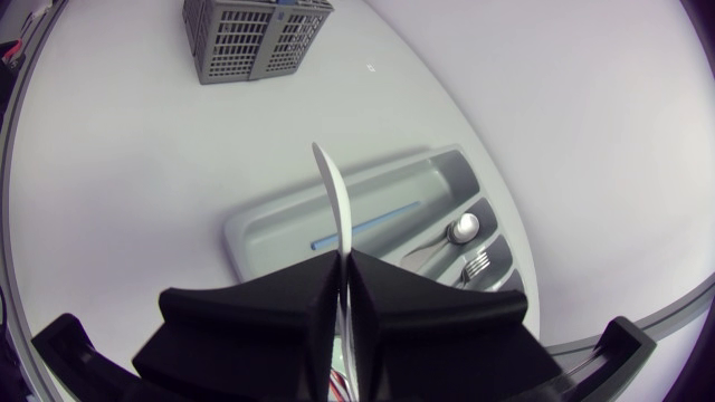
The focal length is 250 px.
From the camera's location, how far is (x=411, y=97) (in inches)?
19.11

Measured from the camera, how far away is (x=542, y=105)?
1.476ft

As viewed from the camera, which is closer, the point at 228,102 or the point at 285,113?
the point at 228,102

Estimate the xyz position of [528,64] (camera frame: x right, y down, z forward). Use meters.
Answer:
(0.433, -0.296, 0.437)

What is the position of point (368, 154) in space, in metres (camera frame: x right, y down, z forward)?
(0.028, -0.046, 0.344)

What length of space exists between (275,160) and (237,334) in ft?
0.79

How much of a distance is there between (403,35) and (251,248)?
72.1cm

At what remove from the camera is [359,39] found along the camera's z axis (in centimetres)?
49.9

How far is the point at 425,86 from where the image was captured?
1.803 ft

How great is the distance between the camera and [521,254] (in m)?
0.47

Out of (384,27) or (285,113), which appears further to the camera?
(384,27)

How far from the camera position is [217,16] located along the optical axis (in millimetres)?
178

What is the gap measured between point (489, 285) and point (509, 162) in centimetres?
39.1

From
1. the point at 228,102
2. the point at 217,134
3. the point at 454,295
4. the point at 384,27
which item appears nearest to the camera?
the point at 454,295

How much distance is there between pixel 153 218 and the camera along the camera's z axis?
6.91 inches

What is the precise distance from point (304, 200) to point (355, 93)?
249 mm

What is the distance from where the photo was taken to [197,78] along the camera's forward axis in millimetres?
255
